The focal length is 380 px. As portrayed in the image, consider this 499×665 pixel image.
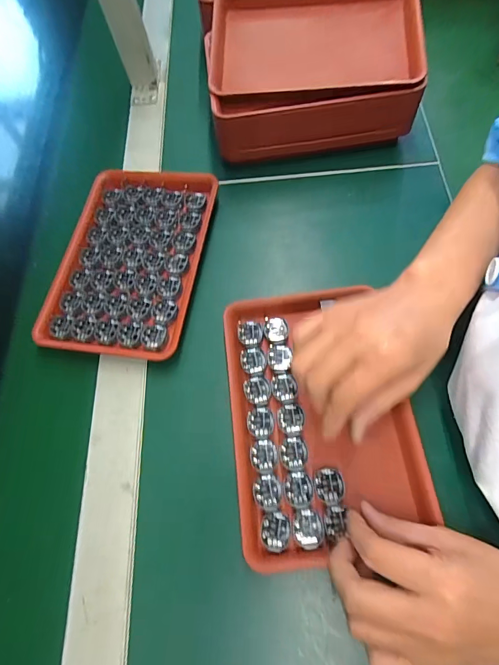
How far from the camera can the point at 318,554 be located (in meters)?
0.299

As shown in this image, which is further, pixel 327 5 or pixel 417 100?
pixel 327 5

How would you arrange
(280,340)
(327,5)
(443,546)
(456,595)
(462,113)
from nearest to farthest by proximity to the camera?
(456,595) < (443,546) < (280,340) < (327,5) < (462,113)

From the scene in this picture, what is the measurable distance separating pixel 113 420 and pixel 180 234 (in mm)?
216

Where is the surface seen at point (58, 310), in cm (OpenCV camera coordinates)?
(-20.7, -2.4, 41.1)

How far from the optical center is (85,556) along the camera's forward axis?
32.6 cm

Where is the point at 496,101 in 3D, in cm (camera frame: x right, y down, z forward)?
(102.2, -95.5, 157.2)

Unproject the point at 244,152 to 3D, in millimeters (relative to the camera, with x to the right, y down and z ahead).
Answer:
(-5, -218, 460)

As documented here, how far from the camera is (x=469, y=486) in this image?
314 millimetres

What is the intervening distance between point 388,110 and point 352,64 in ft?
0.383

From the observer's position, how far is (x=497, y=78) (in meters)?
1.530

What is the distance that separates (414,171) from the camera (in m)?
0.469

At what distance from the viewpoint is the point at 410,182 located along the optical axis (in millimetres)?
467

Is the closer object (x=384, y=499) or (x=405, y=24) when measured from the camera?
(x=384, y=499)

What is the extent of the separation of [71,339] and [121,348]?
0.195ft

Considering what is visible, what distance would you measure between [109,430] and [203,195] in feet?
0.932

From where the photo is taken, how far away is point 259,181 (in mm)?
478

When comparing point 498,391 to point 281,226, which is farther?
point 281,226

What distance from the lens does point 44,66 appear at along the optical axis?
4.384 ft

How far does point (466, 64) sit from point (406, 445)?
176.8 cm

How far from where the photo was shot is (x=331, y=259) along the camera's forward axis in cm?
44.3

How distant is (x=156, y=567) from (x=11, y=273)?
0.871m

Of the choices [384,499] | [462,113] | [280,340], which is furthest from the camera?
[462,113]
